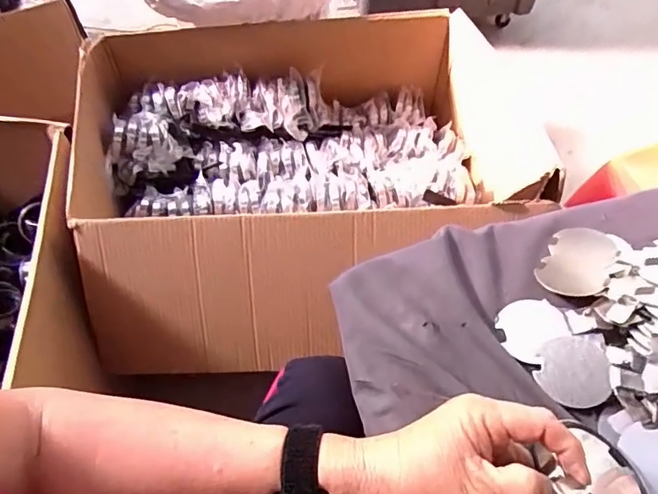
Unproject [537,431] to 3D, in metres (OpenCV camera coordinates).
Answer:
(0.121, 0.107, 0.295)

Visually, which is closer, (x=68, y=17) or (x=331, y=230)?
(x=331, y=230)

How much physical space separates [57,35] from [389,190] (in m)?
0.737

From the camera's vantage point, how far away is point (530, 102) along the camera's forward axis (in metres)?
1.362

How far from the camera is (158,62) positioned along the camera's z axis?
98.8 cm

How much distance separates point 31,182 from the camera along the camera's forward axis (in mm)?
907

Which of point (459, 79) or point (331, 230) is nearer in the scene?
point (331, 230)

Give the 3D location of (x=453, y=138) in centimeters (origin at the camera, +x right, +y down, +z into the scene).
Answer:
(24.8, -21.6, 100.9)

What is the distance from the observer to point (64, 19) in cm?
102.6

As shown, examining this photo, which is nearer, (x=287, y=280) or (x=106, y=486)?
(x=106, y=486)

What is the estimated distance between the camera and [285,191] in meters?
0.894

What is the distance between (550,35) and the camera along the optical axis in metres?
1.673

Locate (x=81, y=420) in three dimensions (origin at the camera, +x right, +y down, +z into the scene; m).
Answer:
(-0.152, 0.107, 0.312)

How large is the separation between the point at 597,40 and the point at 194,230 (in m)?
1.613

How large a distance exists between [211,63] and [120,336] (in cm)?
57.7

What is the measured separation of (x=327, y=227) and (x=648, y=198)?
0.353m

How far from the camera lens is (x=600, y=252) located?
0.447m

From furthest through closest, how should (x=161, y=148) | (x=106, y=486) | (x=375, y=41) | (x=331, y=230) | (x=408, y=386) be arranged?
(x=375, y=41), (x=161, y=148), (x=331, y=230), (x=408, y=386), (x=106, y=486)

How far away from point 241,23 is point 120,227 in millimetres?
495

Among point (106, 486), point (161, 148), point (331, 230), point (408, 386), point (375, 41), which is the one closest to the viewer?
point (106, 486)

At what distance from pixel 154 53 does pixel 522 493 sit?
3.167 feet

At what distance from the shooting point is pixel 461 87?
40.49 inches

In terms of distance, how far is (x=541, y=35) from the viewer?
1.682 meters
